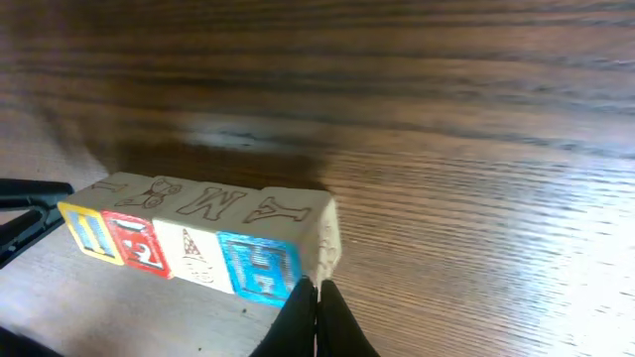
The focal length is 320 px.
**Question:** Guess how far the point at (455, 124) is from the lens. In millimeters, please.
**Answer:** 90 millimeters

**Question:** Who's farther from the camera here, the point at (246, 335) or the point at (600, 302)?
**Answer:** the point at (246, 335)

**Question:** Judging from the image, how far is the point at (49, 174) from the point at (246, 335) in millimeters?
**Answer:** 156 millimeters

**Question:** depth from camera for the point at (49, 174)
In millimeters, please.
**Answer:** 196 millimeters

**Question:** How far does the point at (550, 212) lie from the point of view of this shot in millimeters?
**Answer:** 90 millimeters

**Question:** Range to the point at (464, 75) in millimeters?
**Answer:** 83 millimeters

